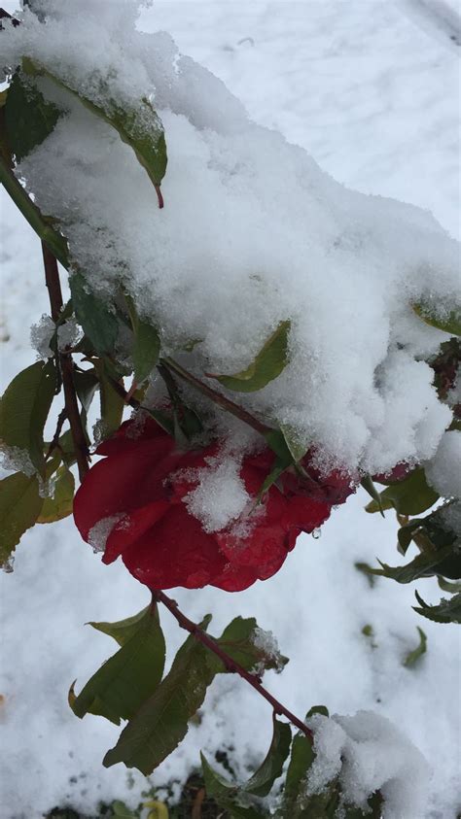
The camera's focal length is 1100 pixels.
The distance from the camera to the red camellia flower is 326 millimetres.
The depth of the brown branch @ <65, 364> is 374 millimetres.
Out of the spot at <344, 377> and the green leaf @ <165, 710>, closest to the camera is the spot at <344, 377>.
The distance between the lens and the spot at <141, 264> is 313 millimetres.
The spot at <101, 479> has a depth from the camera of 335 millimetres.
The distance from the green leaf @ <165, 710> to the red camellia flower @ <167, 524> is 121 millimetres.
